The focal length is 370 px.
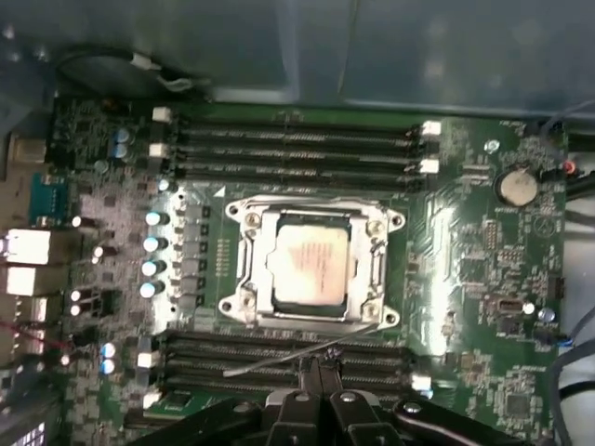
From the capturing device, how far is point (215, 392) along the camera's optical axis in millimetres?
212

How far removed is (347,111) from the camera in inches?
8.48

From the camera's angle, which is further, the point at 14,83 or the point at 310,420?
the point at 14,83

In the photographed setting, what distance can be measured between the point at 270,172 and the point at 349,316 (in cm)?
9.4

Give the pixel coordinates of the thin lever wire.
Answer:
[277,360]

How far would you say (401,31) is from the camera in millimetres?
138

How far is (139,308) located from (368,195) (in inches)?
5.93

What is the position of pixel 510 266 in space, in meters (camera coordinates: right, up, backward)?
(0.124, -0.022, -0.211)

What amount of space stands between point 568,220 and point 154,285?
253mm

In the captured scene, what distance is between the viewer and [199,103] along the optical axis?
221 millimetres

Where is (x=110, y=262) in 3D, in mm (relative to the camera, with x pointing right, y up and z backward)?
(-111, -21, -219)

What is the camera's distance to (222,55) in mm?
169

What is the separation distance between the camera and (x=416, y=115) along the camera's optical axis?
214 millimetres

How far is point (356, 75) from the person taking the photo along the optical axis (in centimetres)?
17.8

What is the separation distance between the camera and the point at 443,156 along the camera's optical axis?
215mm

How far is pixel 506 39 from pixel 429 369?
15.6cm

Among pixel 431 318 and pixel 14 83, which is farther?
pixel 431 318

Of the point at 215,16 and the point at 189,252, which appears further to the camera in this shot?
the point at 189,252
